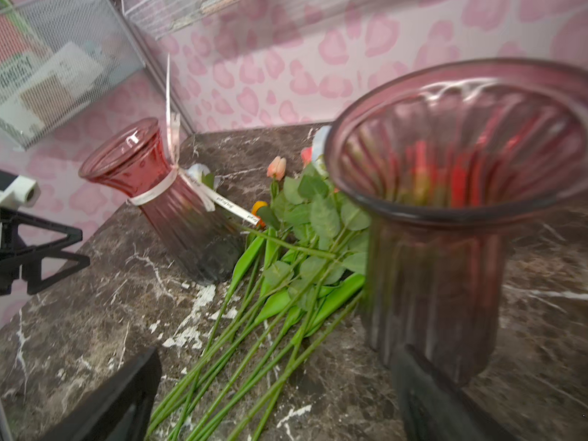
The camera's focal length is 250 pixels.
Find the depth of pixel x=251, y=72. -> 24.1 inches
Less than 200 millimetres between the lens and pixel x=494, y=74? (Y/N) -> Y
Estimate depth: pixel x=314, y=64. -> 21.3 inches
